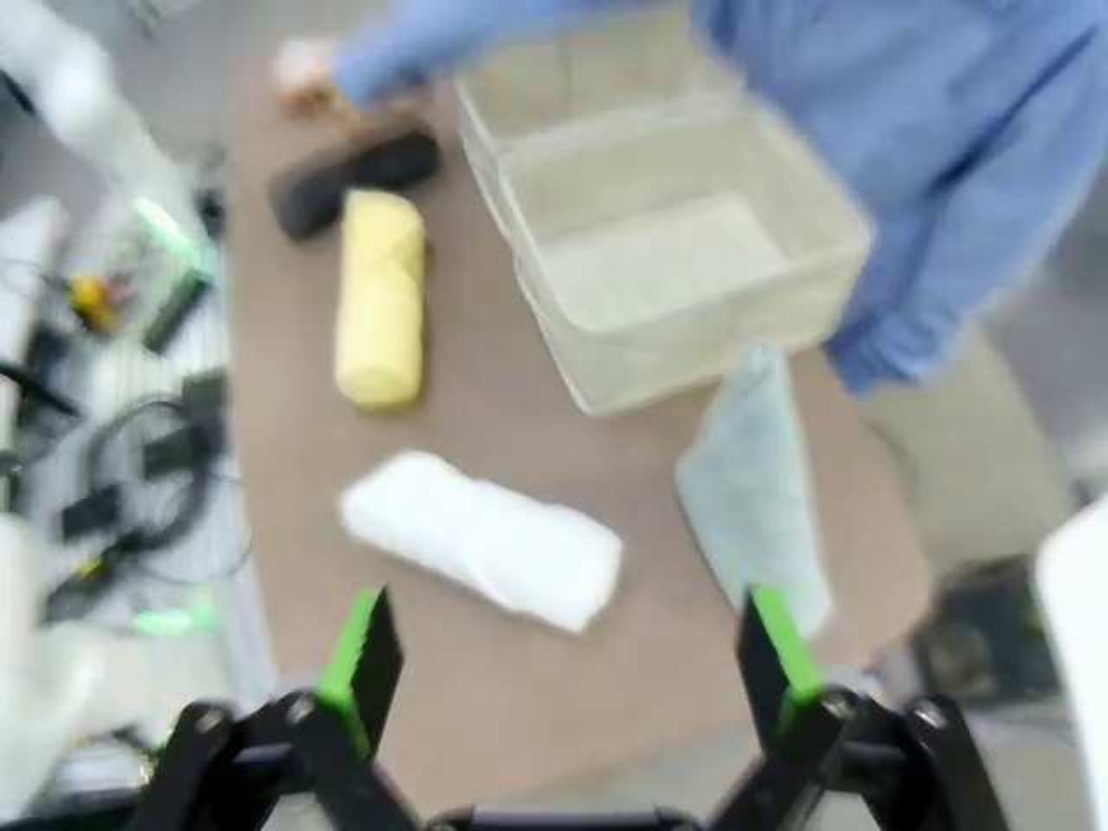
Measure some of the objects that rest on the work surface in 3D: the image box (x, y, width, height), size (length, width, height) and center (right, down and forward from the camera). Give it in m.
yellow rolled towel: [334, 192, 90, 217]; [0.230, 0.080, 0.081]; [-0.165, -0.116, 0.607] m

